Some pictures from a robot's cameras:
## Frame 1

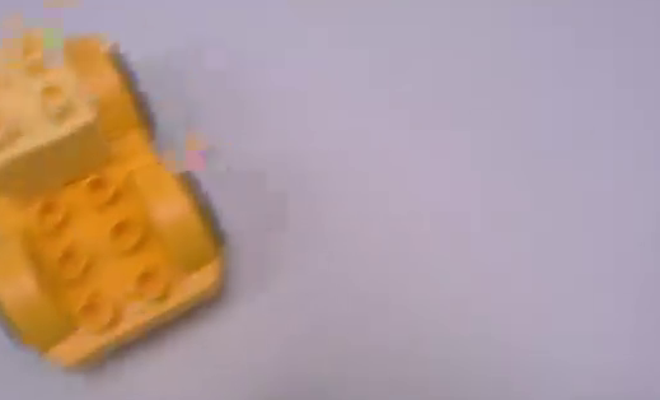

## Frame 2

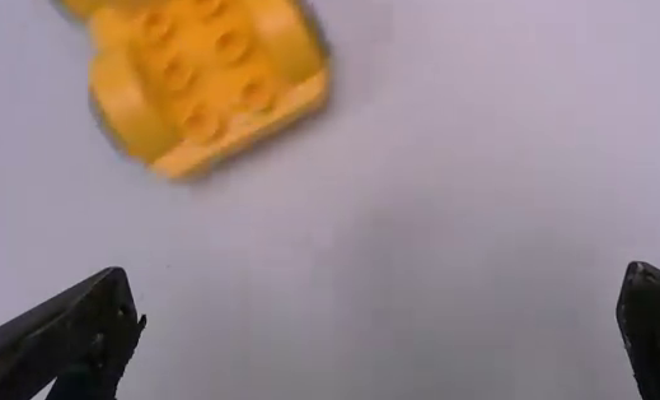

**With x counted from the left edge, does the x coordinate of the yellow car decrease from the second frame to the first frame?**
yes

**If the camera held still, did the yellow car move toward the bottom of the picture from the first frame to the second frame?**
no

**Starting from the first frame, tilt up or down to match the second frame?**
down

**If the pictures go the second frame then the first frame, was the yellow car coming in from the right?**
yes

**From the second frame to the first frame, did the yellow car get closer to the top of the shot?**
no

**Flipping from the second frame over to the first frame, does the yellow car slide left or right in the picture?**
left

